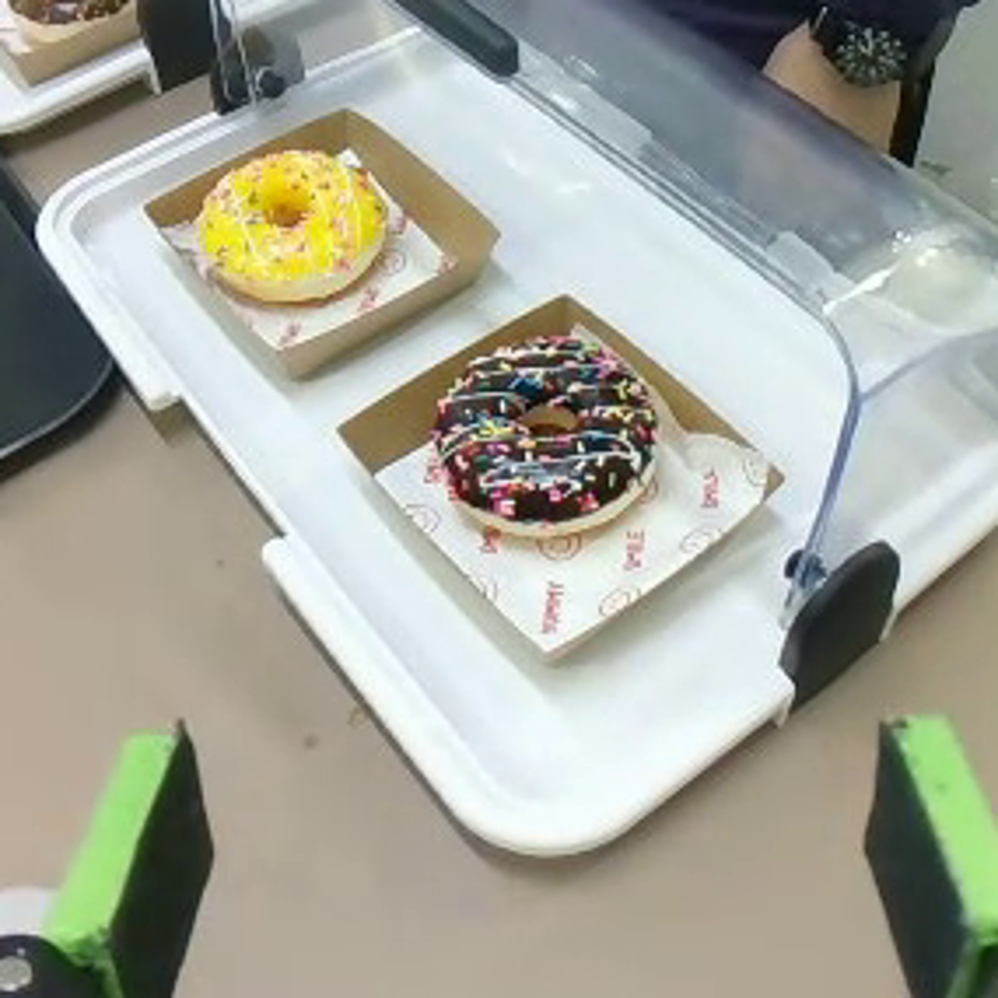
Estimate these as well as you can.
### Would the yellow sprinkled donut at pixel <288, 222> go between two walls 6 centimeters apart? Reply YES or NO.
NO

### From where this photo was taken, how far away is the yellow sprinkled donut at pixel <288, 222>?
Maybe 0.635 meters.

